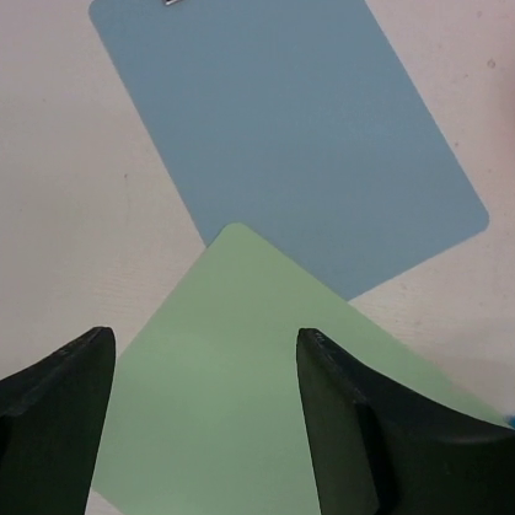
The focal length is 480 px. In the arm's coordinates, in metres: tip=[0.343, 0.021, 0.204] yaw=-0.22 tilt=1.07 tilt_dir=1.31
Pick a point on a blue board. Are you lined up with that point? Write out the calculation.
Blue board: at (290, 127)
Where the gripper would land if lowered straight down: (195, 357)
Offset right in the picture ≈ 0.076 m
Offset up in the picture ≈ 0.182 m
Picture right, in the arm's axes = (cos(yaw), sin(yaw)) = (cos(-0.22), sin(-0.22)) = (0.976, -0.218)
Picture up, in the arm's axes = (-sin(yaw), cos(yaw)) = (0.218, 0.976)
Move = offset right * picture right + offset up * picture up = 0.076 * (0.976, -0.218) + 0.182 * (0.218, 0.976) = (0.114, 0.161) m
New position = tip + move = (0.343, 0.021) + (0.114, 0.161) = (0.457, 0.182) m
Length of the move = sqrt(0.114^2 + 0.161^2) = 0.197 m
Lined up (within 0.02 m)? 0.197 >= 0.02, so no
